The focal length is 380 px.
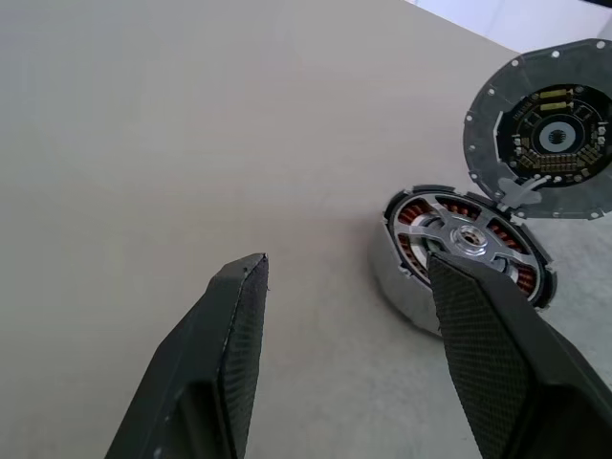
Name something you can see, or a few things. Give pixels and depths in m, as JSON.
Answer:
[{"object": "spoked rotor", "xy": [468, 239], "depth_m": 0.202}]

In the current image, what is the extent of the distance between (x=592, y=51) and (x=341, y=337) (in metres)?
0.179

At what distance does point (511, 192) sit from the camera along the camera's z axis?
21.4 cm

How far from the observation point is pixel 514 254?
7.89 inches

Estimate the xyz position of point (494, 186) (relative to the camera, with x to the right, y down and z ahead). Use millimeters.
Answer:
(110, -27, 219)

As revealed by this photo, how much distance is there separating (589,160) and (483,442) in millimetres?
177

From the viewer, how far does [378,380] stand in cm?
17.8

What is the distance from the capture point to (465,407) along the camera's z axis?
8.3 cm

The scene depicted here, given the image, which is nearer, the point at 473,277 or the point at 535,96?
the point at 473,277

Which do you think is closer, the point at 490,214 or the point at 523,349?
the point at 523,349

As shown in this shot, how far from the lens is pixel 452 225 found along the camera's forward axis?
8.15 inches

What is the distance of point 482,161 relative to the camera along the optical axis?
21.9cm

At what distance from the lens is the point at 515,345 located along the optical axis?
0.062 m

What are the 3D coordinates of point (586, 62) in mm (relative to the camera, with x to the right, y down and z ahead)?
(132, -80, 176)

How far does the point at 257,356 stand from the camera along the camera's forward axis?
8.6 cm

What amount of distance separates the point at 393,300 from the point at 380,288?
1.8 centimetres

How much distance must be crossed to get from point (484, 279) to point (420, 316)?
11.9 centimetres

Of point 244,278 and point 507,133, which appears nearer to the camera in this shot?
point 244,278
